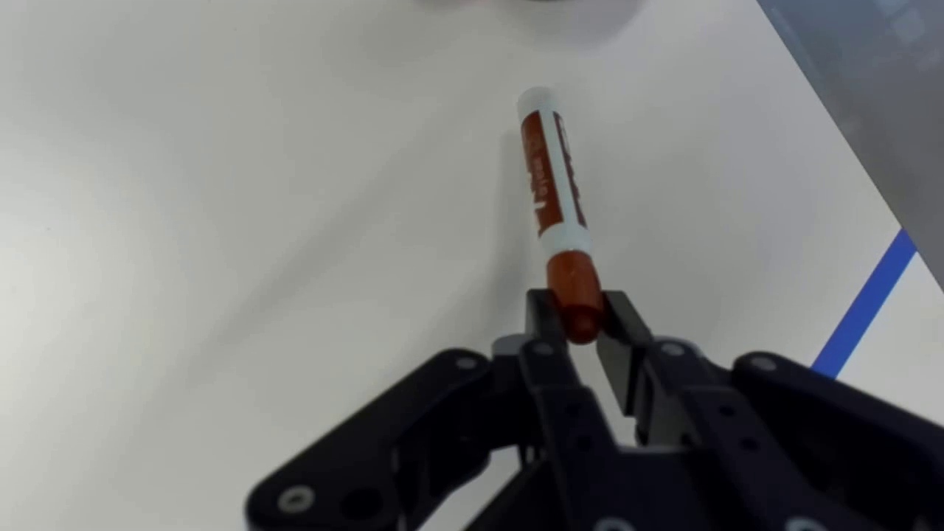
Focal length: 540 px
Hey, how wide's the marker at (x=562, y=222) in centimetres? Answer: 1.6
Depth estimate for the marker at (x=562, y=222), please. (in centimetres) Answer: 18.8
